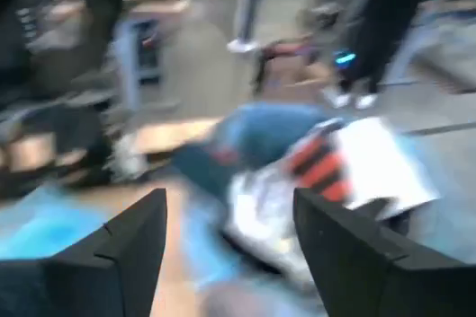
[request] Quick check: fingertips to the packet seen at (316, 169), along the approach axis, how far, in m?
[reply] 0.175
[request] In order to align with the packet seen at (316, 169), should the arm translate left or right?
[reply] right
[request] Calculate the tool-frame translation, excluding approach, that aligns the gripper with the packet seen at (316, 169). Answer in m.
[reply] right: 0.098, then down: 0.062
